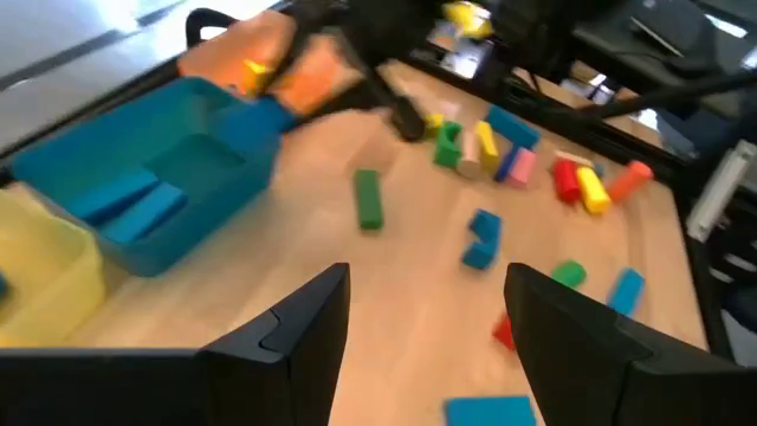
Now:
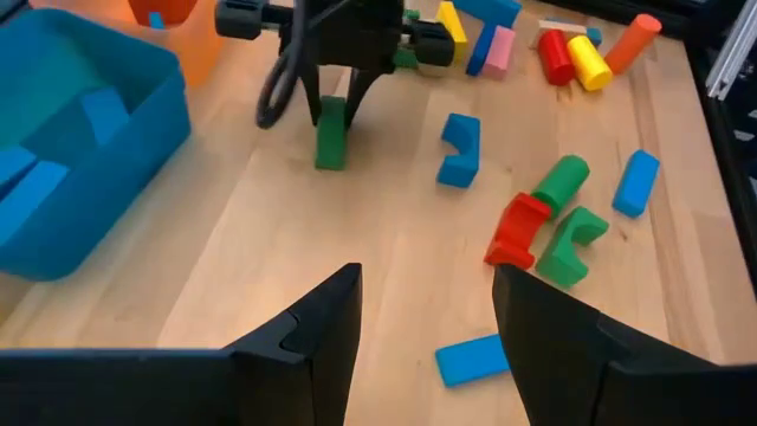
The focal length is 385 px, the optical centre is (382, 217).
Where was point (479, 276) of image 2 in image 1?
[488, 348]
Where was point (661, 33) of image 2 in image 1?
[652, 178]
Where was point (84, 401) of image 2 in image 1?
on the gripper
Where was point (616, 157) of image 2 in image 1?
[610, 270]
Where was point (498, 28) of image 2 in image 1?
[521, 149]
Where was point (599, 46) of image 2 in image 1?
[602, 179]
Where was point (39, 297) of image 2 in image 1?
[134, 288]
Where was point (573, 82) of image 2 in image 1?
[578, 203]
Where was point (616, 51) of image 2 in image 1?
[616, 185]
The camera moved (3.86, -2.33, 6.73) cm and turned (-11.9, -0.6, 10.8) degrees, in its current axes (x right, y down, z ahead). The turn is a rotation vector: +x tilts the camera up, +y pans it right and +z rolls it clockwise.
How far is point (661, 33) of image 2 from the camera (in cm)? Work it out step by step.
Same point in image 1: (652, 178)
Lens distortion: small
Without the rotation = (652, 178) rotated by (11.9, 0.6, -10.8) degrees = (654, 39)
Disparity in x = 654 - 661 = -7 px, too small to triangulate
Depth ≈ 52.5 cm
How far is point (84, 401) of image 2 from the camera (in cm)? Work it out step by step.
Same point in image 1: it moves with the camera, so can't triangulate
Depth ≈ 3.7 cm
